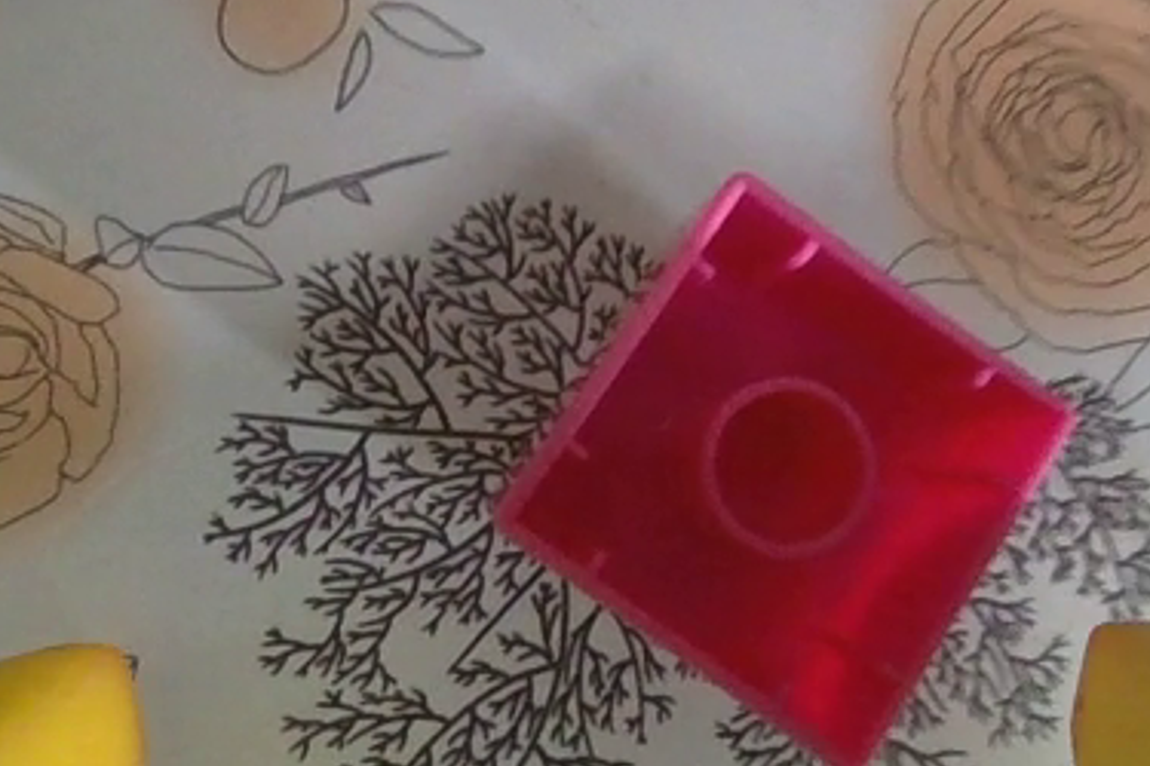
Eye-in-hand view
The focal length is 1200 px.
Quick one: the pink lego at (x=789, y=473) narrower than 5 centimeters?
yes
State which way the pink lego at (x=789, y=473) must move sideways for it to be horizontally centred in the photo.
left
